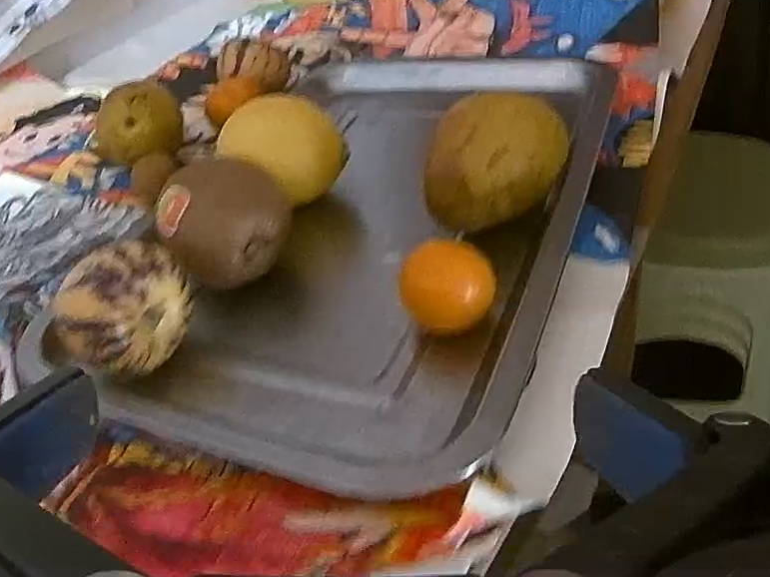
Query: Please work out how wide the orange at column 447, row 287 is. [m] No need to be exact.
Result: 0.03 m, roughly.
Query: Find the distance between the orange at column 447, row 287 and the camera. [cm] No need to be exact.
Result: 26 cm.
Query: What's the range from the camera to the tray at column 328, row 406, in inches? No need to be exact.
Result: Roughly 10 in from the viewpoint.
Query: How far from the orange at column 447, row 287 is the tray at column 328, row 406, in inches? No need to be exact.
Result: Approximately 2 in.
